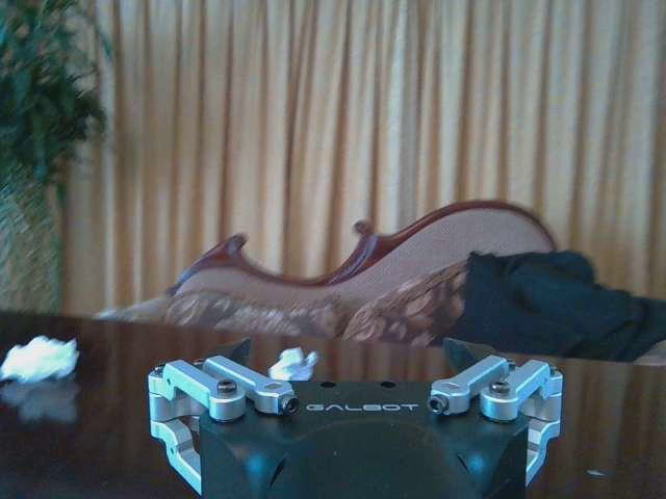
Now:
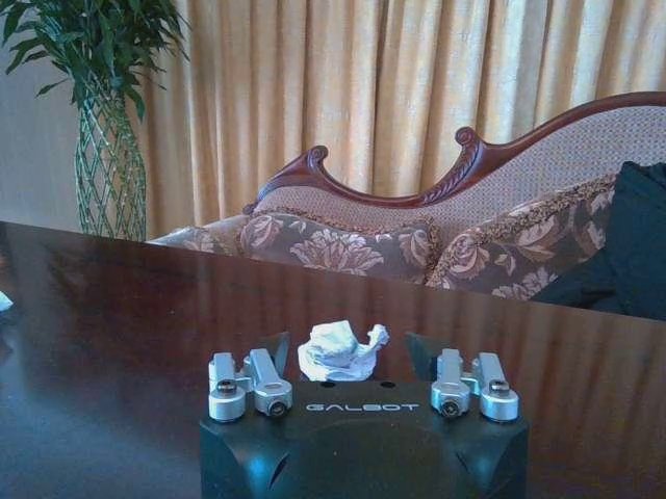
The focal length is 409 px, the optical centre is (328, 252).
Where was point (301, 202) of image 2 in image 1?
[224, 283]
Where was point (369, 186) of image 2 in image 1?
[282, 269]
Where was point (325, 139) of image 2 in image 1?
[242, 228]
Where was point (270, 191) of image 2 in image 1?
[193, 274]
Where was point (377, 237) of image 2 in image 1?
[293, 312]
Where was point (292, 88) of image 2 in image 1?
[212, 182]
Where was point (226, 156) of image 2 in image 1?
[144, 240]
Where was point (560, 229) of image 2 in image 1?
[435, 301]
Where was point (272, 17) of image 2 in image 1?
[194, 121]
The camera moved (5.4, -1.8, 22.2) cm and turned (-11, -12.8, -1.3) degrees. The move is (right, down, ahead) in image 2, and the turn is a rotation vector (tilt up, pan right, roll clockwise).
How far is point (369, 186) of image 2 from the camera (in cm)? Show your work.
Same point in image 1: (282, 269)
Lens distortion: small
Without the rotation = (282, 269) rotated by (11, 12.8, 1.3) degrees = (375, 190)
Parallax in x = 375 - 369 = 6 px, too small to triangulate
Estimated depth ≈ 208.7 cm
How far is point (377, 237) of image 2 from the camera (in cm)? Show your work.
Same point in image 1: (293, 312)
Lens distortion: small
Without the rotation = (293, 312) rotated by (11, 12.8, 1.3) degrees = (385, 233)
Parallax in x = 385 - 377 = 8 px, too small to triangulate
Estimated depth ≈ 137.8 cm
